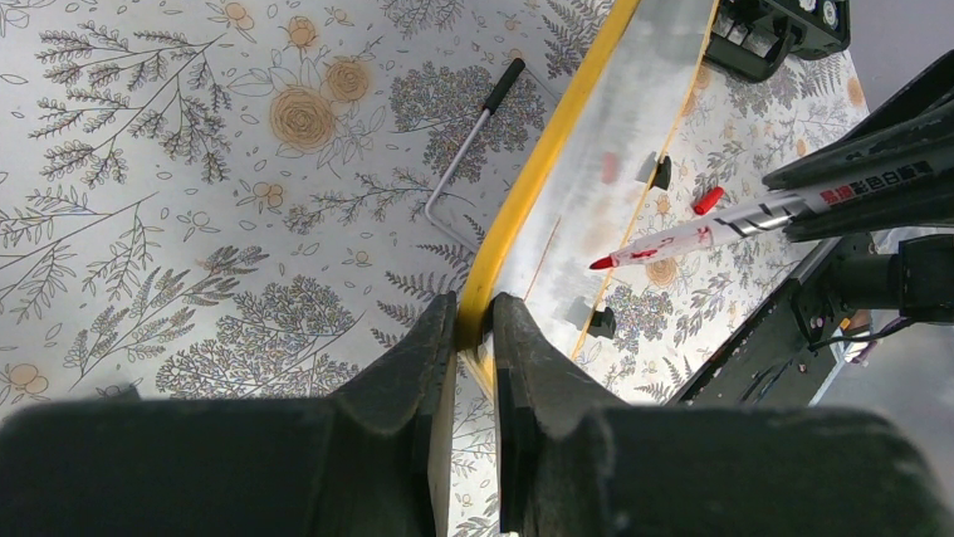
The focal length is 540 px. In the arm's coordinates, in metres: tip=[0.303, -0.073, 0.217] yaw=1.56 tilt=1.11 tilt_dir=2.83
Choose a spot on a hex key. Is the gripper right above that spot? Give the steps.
Hex key: pixel (500, 88)
Going straight down, the gripper lands at: (310, 318)
Error right in the picture ≈ 0.129 m
Error up in the picture ≈ 0.173 m
Picture right, in the arm's axes = (cos(yaw), sin(yaw)) = (cos(1.56), sin(1.56)) = (0.011, 1.000)
Picture up, in the arm's axes = (-sin(yaw), cos(yaw)) = (-1.000, 0.011)
Move = error right · picture right + error up · picture up = 0.129 · (0.011, 1.000) + 0.173 · (-1.000, 0.011) = (-0.172, 0.131) m
Goal = tip + move = (0.303, -0.073) + (-0.172, 0.131) = (0.131, 0.058) m
Distance to move = √((-0.172)² + 0.131²) = 0.216 m
Lined up (within 0.02 m)? 0.216 ≥ 0.02, so no
